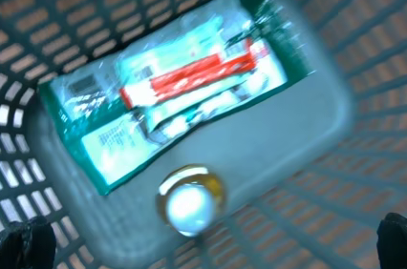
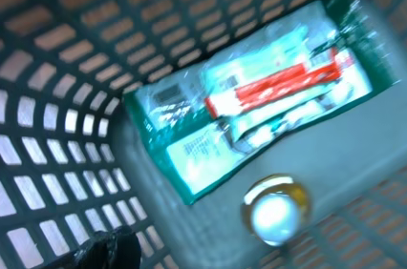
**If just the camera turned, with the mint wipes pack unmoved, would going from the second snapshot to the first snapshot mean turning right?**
yes

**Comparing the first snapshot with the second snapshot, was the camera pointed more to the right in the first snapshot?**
yes

